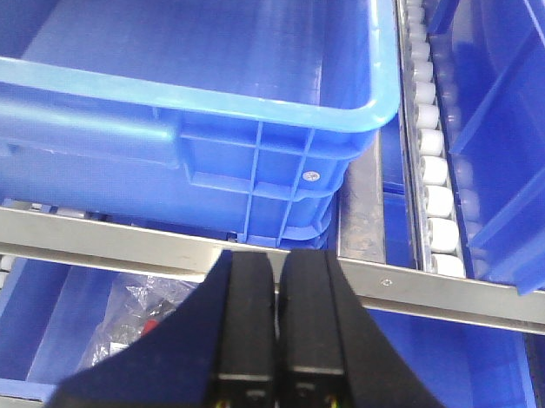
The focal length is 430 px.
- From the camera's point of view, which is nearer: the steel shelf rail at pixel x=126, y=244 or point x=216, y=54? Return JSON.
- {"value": "steel shelf rail at pixel x=126, y=244"}
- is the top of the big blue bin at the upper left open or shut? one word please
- open
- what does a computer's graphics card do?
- it handles the work of drawing images and video for the screen.
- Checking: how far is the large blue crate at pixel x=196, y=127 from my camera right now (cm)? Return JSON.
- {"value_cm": 22.9}
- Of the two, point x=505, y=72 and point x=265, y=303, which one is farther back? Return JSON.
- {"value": "point x=505, y=72"}
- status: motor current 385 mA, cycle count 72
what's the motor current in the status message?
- the motor current is 385 mA.
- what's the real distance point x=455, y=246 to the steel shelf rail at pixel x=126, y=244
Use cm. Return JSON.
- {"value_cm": 28.9}
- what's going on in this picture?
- a dark gripper is reaching in from the bottom over blue plastic bins sitting on a metal rack with rows of white rollers.
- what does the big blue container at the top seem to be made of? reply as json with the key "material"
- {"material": "plastic"}
